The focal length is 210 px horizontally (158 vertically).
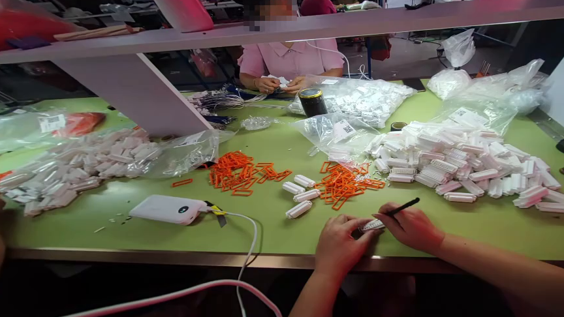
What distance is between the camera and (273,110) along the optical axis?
88.1 cm

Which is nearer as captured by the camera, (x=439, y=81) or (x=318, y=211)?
(x=318, y=211)

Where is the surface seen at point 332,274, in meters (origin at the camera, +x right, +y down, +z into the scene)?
(0.071, 0.223, 0.296)

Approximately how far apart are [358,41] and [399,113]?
438.1 centimetres

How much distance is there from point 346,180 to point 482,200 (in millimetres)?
291

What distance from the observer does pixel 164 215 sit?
546 millimetres

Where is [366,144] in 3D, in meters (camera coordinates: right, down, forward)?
(0.224, -0.050, 0.536)

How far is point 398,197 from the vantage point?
1.312 ft

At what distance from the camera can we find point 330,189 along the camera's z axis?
471 mm

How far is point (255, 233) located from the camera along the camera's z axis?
443mm

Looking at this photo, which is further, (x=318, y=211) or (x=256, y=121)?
(x=256, y=121)

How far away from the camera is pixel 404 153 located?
0.436m

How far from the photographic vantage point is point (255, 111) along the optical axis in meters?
0.912

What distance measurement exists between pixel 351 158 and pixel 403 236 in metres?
0.271

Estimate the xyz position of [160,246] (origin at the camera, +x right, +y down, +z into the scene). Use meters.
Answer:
(-0.230, 0.239, 0.532)

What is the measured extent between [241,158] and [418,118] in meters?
0.546

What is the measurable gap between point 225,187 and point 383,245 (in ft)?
1.368

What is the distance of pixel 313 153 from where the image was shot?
0.583 m

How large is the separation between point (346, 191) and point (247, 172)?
281mm

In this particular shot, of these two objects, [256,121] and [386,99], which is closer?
[386,99]

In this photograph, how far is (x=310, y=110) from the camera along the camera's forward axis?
23.70 inches
